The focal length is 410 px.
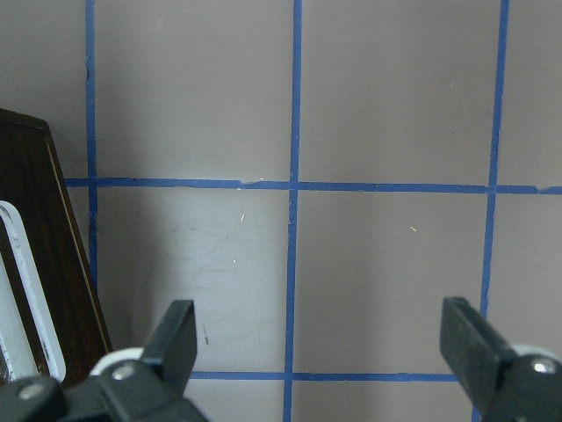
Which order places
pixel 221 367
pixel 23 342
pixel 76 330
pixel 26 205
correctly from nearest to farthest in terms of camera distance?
1. pixel 23 342
2. pixel 26 205
3. pixel 76 330
4. pixel 221 367

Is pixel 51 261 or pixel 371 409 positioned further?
pixel 371 409

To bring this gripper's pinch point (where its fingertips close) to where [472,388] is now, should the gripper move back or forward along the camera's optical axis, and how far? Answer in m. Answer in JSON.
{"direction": "back", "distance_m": 0.039}

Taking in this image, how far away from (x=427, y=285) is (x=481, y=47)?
284mm

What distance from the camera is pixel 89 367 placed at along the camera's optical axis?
17.07 inches

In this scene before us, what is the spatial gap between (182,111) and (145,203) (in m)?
0.116

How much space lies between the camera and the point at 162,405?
0.082 m

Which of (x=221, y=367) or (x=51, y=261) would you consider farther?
(x=221, y=367)

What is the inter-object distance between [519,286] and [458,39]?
0.303 metres

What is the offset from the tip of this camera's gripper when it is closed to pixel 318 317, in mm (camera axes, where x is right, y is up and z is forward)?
(25, -93, 338)

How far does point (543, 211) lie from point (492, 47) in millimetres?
203

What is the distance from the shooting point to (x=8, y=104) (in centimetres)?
46.8

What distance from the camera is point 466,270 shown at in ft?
1.628

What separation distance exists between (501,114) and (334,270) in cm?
26.8

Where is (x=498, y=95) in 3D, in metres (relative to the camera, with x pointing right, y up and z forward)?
(0.245, 0.133, 0.477)

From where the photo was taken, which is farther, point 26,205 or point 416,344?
point 416,344

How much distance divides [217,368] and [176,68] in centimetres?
35.9

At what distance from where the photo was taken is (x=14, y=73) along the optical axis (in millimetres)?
466

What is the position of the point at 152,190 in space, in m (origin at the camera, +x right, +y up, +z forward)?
(-0.158, 0.022, 0.480)

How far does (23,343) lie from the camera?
32.9 centimetres

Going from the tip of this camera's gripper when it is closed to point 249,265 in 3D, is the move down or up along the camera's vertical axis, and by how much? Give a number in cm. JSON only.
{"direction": "down", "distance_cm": 2.8}

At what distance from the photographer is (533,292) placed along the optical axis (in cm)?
50.0

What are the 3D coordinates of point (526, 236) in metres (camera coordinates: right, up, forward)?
(0.287, -0.032, 0.493)

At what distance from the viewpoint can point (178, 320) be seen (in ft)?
0.424

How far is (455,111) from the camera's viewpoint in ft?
1.569

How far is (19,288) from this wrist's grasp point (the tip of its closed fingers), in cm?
29.5

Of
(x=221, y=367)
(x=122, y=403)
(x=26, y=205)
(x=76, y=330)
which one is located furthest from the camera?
(x=221, y=367)
